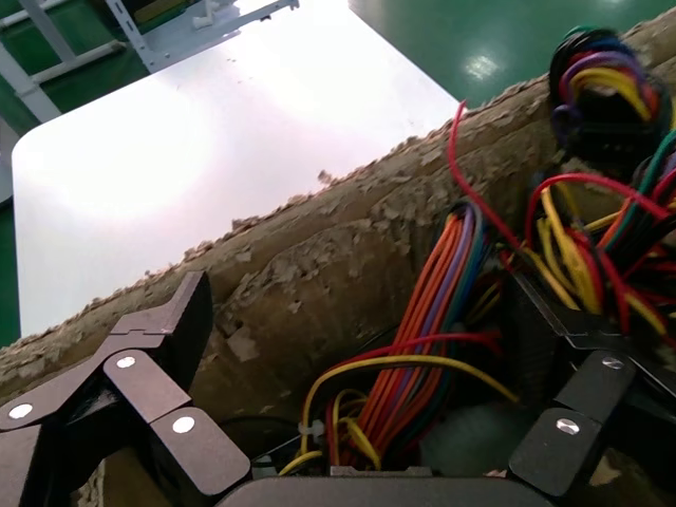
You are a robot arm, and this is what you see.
(1) Estimate, in the real 3D scene, the distance from the spot at pixel (612, 359) to the spot at pixel (444, 396). (Unit: millimeters) Format: JSON
Solution: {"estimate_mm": 67}
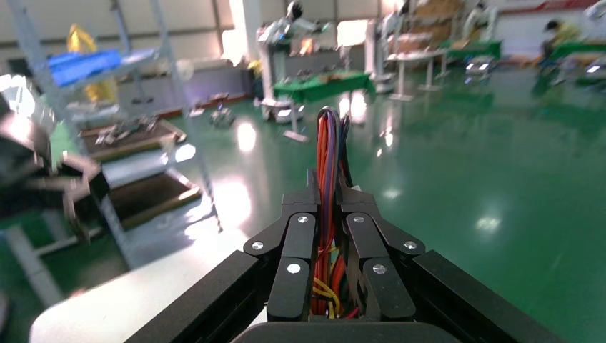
(2) Estimate, in the real 3D scene, the distance from the spot at pixel (38, 17) to the spot at pixel (58, 319). (Unit: millimeters) Format: JSON
Solution: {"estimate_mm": 5477}
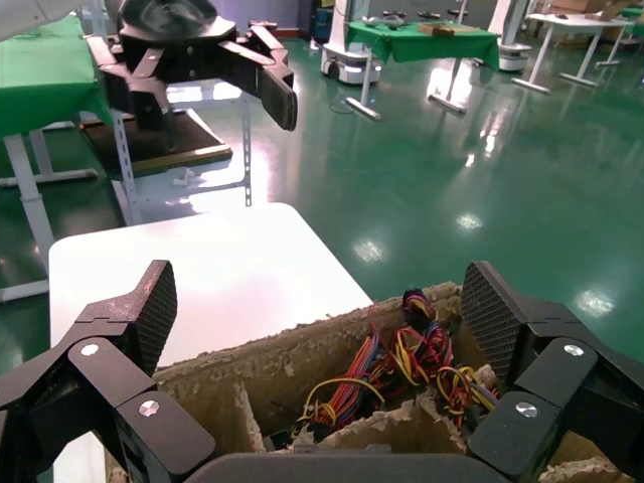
(3) Estimate, in the real 3D scene, the distance from the spot at pixel (547, 205) to the spot at pixel (361, 153). (Unit: millimeters) Format: JSON
Solution: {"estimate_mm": 1181}
